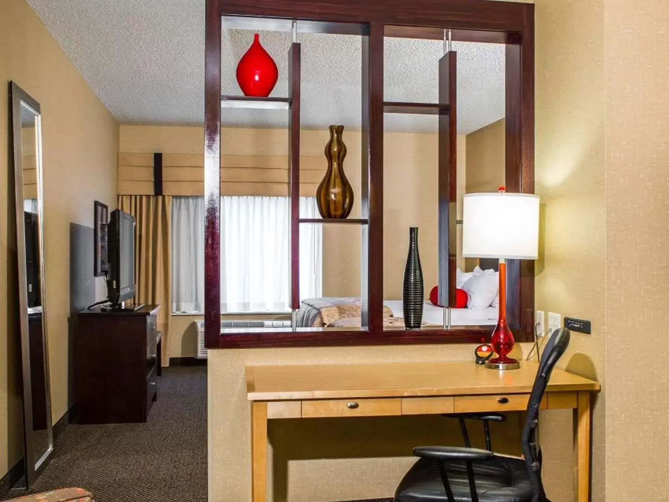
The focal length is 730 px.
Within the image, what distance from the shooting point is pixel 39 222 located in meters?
4.19

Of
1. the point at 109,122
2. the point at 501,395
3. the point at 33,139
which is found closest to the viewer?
the point at 501,395

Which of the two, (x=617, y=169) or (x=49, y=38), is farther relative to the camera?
(x=49, y=38)

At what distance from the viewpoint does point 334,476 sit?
3277 millimetres

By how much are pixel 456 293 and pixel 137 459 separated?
213 centimetres

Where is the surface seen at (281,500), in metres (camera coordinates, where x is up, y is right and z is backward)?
(-1.10, -0.23, -3.23)

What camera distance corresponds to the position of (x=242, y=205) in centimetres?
803

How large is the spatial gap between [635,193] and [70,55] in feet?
13.1

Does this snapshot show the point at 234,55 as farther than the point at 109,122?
No

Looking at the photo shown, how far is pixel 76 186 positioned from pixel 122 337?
1185 millimetres

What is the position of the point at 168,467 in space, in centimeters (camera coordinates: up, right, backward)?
(-124, -95, -420)

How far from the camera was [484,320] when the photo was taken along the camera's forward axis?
4.65 meters

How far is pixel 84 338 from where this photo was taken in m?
5.30

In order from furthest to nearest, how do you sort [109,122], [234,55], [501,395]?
[109,122] → [234,55] → [501,395]

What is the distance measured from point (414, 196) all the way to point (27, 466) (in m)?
5.06

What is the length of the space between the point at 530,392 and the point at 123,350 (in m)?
3.49

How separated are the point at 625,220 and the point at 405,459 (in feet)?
4.76

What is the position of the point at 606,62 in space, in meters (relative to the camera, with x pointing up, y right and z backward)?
(0.73, 1.05, -2.78)

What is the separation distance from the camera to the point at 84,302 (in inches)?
226

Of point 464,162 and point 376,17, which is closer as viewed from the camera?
point 376,17

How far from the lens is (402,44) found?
15.7 ft

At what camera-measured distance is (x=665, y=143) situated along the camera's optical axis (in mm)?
2812

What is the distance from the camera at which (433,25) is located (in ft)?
10.9
